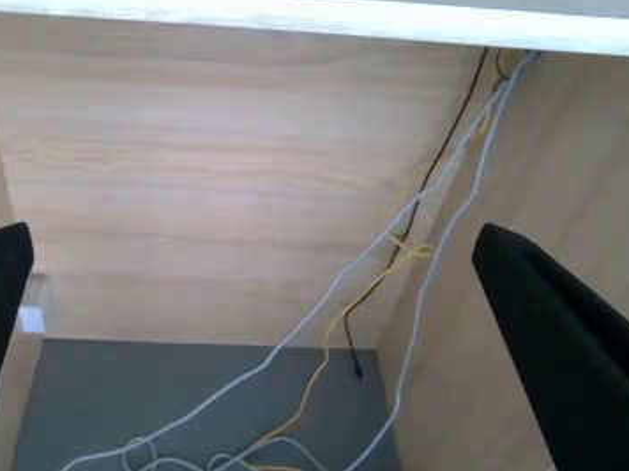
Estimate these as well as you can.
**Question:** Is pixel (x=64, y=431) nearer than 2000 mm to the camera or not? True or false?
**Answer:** True

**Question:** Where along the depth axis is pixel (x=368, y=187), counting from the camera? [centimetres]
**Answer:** About 96.9 cm.

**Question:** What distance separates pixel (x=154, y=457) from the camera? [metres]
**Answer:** That's 1.010 m.

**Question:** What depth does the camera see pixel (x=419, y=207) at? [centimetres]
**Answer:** Its depth is about 99.1 cm.

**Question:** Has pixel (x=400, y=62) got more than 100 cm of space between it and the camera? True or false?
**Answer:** False

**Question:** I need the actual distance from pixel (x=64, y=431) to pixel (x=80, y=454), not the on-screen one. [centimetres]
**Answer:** Best guess: 5.4 cm.

